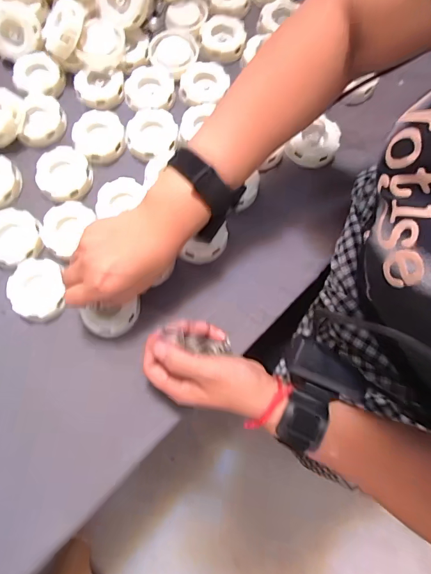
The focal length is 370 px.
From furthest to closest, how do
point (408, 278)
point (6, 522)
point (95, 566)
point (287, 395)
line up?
point (95, 566) → point (6, 522) → point (287, 395) → point (408, 278)

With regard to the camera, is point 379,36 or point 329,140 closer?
point 379,36

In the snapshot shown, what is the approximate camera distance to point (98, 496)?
0.47 meters

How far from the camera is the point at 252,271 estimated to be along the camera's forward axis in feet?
1.39

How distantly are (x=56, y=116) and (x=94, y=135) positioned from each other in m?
0.06

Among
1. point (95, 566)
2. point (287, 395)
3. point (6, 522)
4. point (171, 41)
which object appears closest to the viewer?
point (287, 395)

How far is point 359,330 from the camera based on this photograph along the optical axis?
37.9 centimetres

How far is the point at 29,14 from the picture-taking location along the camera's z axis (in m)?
0.41

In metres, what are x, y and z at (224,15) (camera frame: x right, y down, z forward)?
(0.010, -0.369, 0.479)

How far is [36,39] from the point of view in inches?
16.71

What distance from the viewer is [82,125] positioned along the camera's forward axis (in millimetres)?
413

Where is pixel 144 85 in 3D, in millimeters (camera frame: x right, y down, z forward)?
(-92, -256, 441)

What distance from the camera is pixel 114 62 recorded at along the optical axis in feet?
1.42

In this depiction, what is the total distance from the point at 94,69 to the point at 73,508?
0.55m

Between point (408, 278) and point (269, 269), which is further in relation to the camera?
point (269, 269)

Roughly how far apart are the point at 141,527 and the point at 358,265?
0.85m

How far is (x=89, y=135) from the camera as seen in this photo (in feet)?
1.35

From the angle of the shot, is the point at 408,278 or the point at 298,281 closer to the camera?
the point at 408,278

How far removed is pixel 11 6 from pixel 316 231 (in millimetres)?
460

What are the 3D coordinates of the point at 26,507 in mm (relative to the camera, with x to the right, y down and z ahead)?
(-229, 264, 428)

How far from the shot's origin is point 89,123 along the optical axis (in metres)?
0.41

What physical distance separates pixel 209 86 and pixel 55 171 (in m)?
0.22

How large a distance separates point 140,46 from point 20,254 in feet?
1.02
